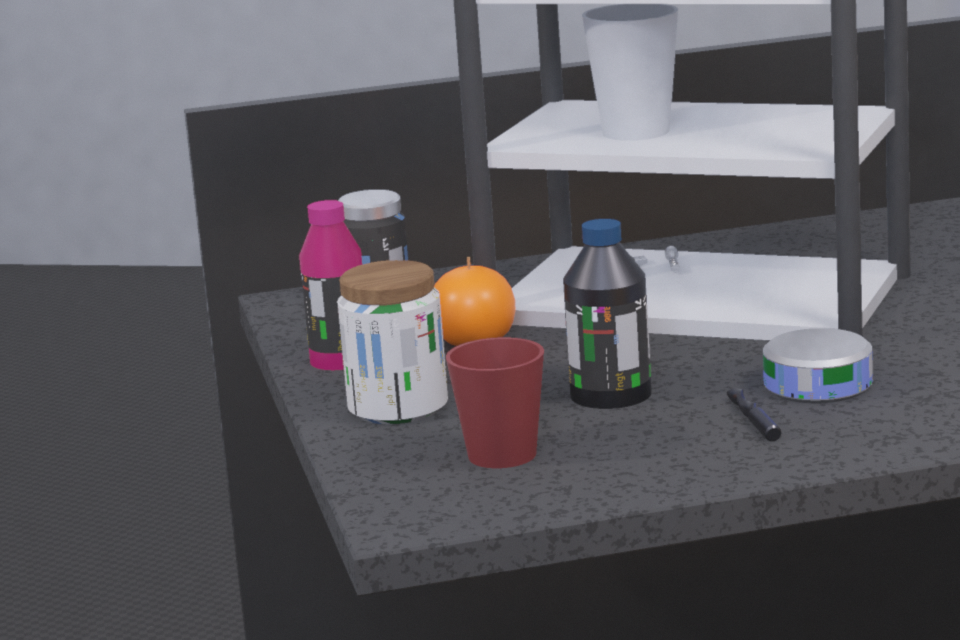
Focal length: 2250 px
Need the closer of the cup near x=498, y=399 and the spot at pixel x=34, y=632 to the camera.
cup near x=498, y=399
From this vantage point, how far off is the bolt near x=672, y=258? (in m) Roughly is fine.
2.0
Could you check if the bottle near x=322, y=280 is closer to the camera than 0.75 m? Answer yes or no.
No
